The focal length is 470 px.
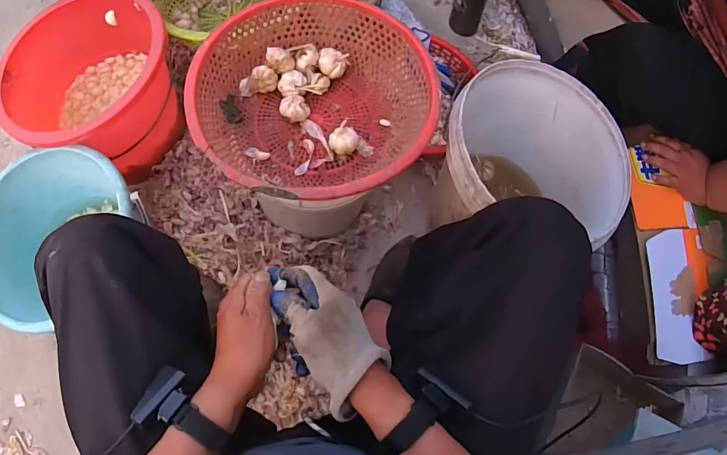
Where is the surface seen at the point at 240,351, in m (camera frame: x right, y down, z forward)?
(-0.112, 0.116, 0.413)

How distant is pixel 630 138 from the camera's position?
753mm

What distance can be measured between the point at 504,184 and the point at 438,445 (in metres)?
0.640

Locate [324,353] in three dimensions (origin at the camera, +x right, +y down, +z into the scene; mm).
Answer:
(-34, 116, 421)

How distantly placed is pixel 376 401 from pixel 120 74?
85.1cm

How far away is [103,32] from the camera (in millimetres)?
810

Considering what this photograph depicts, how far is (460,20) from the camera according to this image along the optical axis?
107.0 centimetres

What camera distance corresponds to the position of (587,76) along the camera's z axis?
74.8cm

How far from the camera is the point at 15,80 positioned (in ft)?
2.221

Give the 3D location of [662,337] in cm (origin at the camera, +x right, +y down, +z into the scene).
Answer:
(50.7, 15.3, 63.4)

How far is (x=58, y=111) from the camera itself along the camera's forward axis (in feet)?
2.679

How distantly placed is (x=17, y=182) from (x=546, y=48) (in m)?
1.232

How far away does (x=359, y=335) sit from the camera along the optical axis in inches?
17.16

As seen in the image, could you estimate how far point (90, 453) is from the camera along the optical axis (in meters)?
0.382

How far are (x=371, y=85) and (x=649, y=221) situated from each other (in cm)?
53.5

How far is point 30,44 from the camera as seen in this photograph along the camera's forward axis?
0.679m
